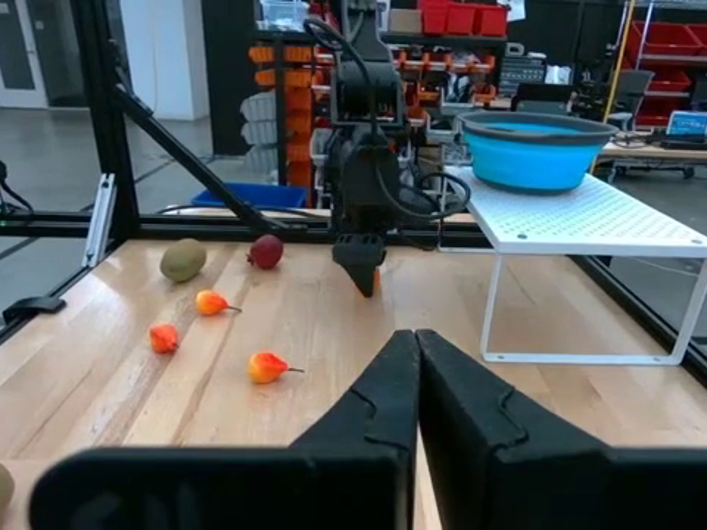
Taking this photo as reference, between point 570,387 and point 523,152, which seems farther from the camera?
point 523,152

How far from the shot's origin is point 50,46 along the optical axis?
528.7 centimetres

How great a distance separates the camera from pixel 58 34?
5.252 metres

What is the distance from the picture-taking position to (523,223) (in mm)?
484

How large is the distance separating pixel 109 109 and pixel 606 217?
67.9 cm

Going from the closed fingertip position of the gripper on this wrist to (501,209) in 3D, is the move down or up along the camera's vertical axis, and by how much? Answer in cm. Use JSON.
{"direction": "up", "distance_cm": 8.0}

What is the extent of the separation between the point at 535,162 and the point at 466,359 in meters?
0.513

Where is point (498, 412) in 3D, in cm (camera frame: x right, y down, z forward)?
(2.0, 2.1, 6.6)

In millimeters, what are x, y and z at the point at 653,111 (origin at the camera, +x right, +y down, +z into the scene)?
(2483, -1274, 3854)

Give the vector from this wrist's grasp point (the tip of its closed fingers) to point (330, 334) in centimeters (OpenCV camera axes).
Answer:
(-3.9, 5.9, 42.5)

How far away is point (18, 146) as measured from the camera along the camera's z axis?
461.1 cm

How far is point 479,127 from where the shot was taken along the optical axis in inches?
21.98

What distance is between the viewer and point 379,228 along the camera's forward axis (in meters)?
0.578

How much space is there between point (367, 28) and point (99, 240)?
1.576 feet

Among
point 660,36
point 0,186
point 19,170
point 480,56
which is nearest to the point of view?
point 0,186

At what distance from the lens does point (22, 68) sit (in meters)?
5.289

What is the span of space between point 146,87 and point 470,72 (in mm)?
3947

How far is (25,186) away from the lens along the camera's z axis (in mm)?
3518

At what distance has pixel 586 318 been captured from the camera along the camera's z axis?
58.0 centimetres

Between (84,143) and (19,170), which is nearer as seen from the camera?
(19,170)

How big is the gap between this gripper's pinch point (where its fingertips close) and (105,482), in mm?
80

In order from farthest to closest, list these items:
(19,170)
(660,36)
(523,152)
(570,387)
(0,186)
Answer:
(660,36)
(19,170)
(0,186)
(523,152)
(570,387)

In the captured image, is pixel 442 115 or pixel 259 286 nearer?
pixel 259 286

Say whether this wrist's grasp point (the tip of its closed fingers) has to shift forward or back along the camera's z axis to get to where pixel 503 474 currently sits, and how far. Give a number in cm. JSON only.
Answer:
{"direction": "back", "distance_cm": 5.5}

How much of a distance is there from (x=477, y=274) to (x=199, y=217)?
477 millimetres

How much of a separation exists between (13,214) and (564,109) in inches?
84.65

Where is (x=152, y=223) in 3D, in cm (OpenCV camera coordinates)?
(-33.5, -7.0, 80.3)
